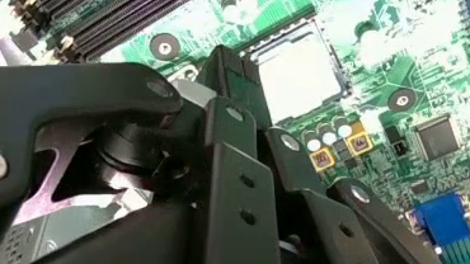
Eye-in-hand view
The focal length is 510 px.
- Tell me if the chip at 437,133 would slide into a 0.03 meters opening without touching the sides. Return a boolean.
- True
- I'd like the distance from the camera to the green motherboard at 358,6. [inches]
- Maybe 7.7 inches.
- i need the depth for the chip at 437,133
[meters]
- I'd say 0.230 meters.
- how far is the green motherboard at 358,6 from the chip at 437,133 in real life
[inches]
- Estimated: 3.0 inches.
